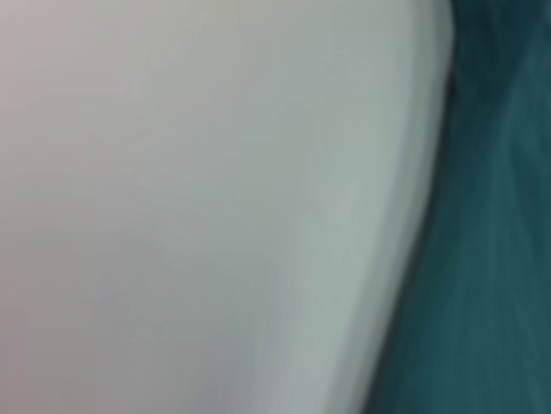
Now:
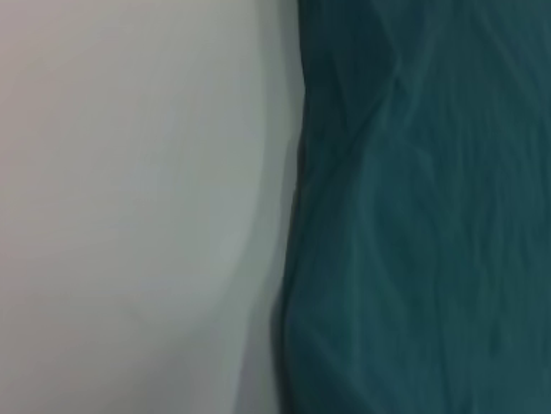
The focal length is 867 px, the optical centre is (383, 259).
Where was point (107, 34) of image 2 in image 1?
out of view
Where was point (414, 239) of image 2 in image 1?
[540, 179]
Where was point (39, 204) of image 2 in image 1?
[245, 103]
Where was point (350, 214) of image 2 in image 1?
[492, 144]
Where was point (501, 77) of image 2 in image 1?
out of view
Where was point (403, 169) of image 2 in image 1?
[532, 112]
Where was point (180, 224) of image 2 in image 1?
[350, 137]
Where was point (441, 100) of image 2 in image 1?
out of view
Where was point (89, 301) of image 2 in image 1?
[280, 193]
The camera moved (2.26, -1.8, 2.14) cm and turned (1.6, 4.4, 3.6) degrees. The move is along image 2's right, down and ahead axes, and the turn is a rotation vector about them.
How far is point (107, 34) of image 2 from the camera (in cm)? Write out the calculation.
Same point in image 1: out of view, so can't triangulate
Depth by eye ≈ 22.4 cm
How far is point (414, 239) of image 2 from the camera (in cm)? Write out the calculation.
Same point in image 1: (540, 179)
Lens distortion: small
Without the rotation = (540, 179) rotated by (-1.6, -4.4, -3.6) degrees = (467, 197)
Shift in x = 467 − 414 = 53 px
Pixels from centre = 467 − 383 = 84 px
Depth = (focal length × move right − pixels from centre × move ahead) ÷ shift = (867 × 2.26 − 84 × 2.14) ÷ 53 = (1959.42 − 179.76) ÷ 53 = 1779.66 ÷ 53 = 33.6 cm
